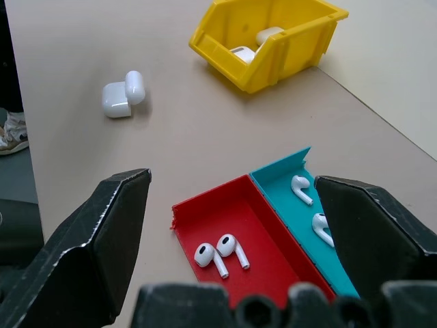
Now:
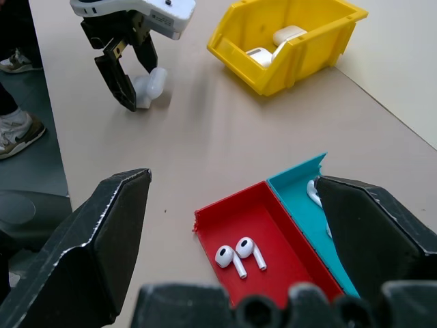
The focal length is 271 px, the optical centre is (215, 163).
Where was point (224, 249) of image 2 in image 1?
[204, 246]
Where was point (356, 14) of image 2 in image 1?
[337, 14]
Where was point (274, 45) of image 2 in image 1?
[257, 45]
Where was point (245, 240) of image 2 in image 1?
[226, 237]
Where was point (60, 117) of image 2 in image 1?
[32, 112]
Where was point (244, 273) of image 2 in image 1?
[226, 273]
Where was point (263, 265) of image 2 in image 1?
[246, 263]
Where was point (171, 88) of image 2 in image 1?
[150, 87]
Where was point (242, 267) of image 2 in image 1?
[223, 266]
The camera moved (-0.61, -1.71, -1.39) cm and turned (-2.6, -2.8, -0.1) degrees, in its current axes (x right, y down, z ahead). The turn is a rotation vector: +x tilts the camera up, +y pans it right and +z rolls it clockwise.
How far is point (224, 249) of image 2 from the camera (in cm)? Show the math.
In image 1: (204, 246)
Lens distortion: small
Without the rotation = (204, 246) rotated by (2.6, 2.8, 0.1) degrees = (217, 233)
Shift in y = 233 - 249 = -16 px
Pixels from centre = 233 - 163 = 70 px
Depth = (focal length * move down - pixels from centre * move ahead) / shift = (271 * (-1.71) - 70 * (-1.39)) / (-16) = (-463.41 - (-97.3)) / (-16) = -366.11 / (-16) = 22.9 cm
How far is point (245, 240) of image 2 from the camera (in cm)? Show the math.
In image 1: (226, 237)
Lens distortion: small
Without the rotation = (226, 237) rotated by (2.6, 2.8, 0.1) degrees = (239, 224)
Shift in y = 224 - 240 = -16 px
Pixels from centre = 224 - 163 = 61 px
Depth = (focal length * move down - pixels from centre * move ahead) / shift = (271 * (-1.71) - 61 * (-1.39)) / (-16) = (-463.41 - (-84.79)) / (-16) = -378.62 / (-16) = 23.7 cm
